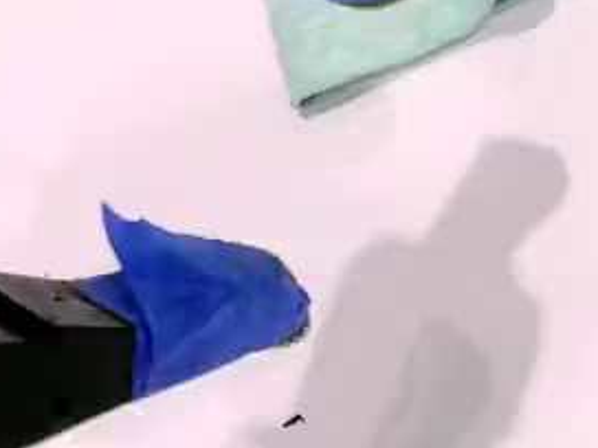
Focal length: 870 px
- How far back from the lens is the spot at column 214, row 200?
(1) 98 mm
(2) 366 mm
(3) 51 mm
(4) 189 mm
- 4
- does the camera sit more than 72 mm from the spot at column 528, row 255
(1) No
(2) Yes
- 2
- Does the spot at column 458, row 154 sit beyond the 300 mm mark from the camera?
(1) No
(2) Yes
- 1
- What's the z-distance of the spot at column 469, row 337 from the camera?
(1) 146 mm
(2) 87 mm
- 1
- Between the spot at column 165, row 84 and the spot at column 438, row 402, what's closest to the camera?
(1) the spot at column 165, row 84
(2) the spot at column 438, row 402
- 2
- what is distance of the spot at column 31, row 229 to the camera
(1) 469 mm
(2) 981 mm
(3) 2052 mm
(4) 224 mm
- 4
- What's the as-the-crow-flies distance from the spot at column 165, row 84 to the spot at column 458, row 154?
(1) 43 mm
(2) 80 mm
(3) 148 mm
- 2
